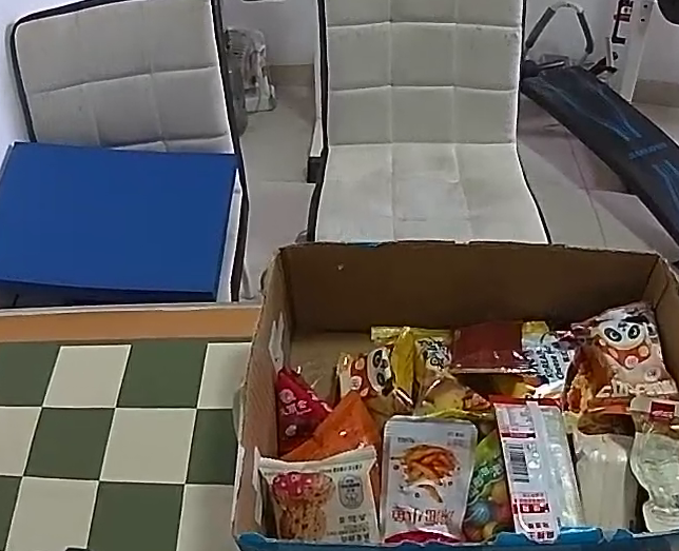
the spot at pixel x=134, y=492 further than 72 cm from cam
No
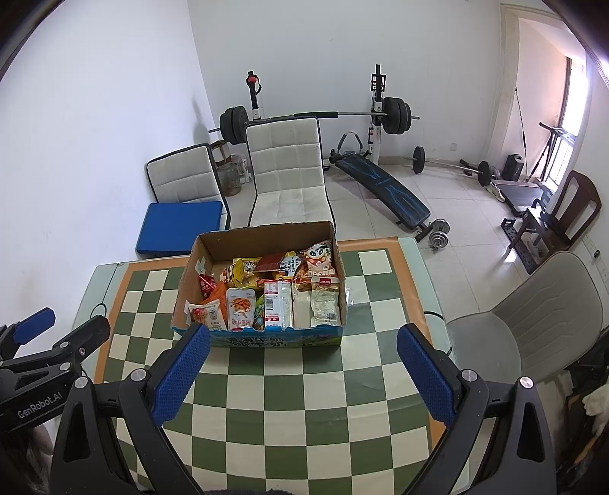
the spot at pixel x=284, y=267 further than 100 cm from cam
No
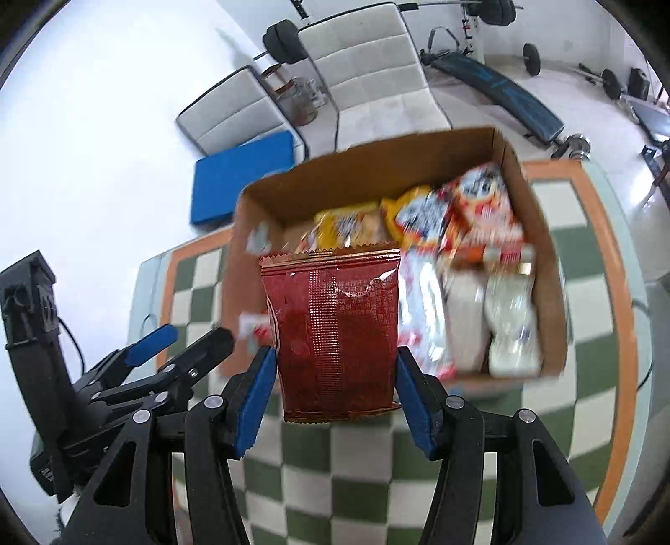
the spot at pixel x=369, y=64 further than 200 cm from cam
No
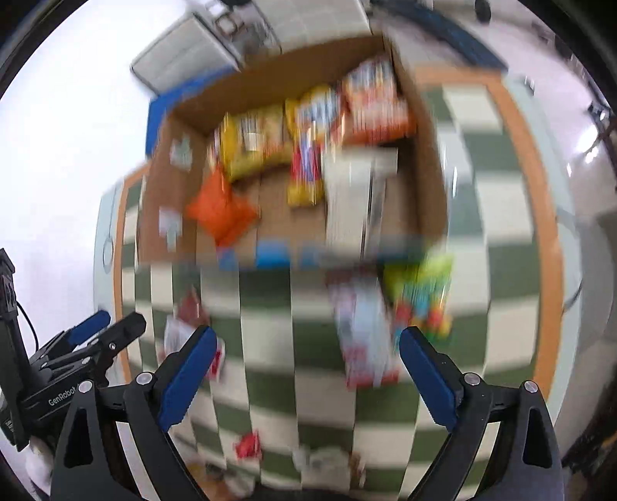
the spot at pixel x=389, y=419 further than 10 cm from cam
Yes
